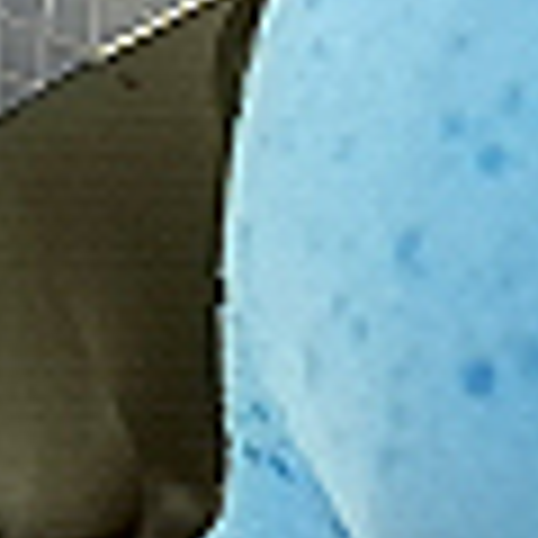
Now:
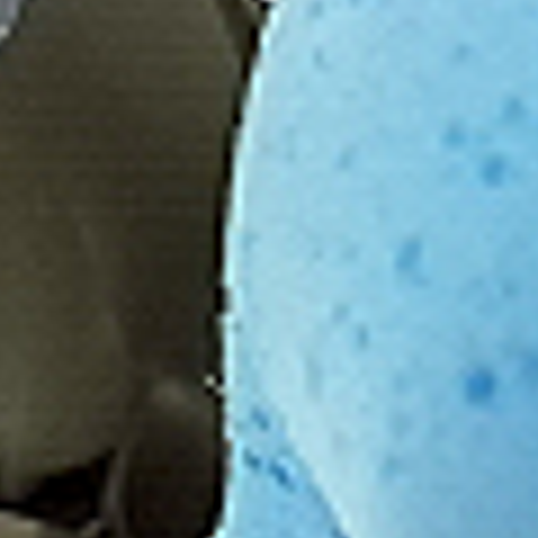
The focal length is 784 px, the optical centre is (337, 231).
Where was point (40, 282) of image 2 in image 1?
[40, 366]
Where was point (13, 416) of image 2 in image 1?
[19, 492]
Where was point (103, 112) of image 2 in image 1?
[113, 239]
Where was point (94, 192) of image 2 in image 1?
[104, 311]
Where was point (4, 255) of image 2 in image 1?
[0, 335]
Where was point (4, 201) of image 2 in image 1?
out of view
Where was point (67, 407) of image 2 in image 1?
[73, 484]
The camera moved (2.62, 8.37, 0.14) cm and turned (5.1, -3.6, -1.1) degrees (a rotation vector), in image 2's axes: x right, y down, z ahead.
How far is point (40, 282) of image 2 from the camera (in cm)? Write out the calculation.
Same point in image 1: (40, 366)
Lens distortion: small
Corrected for the turn = (40, 366) rotated by (-5.1, 3.6, 1.1) degrees = (87, 430)
Shift in y = 430 - 282 = 148 px
Pixels from centre = 430 - 231 = 199 px
Depth = (focal length · move down - pixels from centre · move ahead) / shift = (784 · 8.37 - 199 · 0.14) / 148 = (6562.08 - 27.86) / 148 = 6534.22 / 148 = 44.2 cm
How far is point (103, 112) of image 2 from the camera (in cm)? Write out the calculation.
Same point in image 1: (113, 239)
Lens distortion: small
Corrected for the turn = (113, 239) rotated by (-5.1, 3.6, 1.1) degrees = (164, 305)
Shift in y = 305 - 112 = 193 px
Pixels from centre = 305 - 231 = 74 px
Depth = (focal length · move down - pixels from centre · move ahead) / shift = (784 · 8.37 - 74 · 0.14) / 193 = (6562.08 - 10.36) / 193 = 6551.72 / 193 = 33.9 cm
